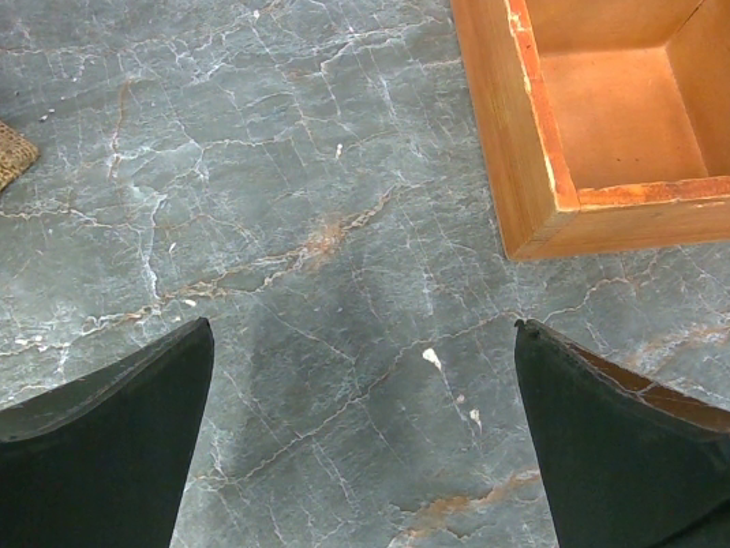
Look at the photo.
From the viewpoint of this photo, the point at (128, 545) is 10.1 centimeters away.
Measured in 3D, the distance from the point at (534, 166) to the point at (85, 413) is 13.5 centimeters.
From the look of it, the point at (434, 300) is 19.0 centimeters from the camera.
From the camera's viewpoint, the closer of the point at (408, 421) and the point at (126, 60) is the point at (408, 421).
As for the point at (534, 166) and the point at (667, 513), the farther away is the point at (534, 166).
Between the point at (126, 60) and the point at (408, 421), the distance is 17.7 centimeters.
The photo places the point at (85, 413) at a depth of 8.7 centimeters.
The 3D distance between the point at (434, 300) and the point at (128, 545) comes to 12.1 centimeters.
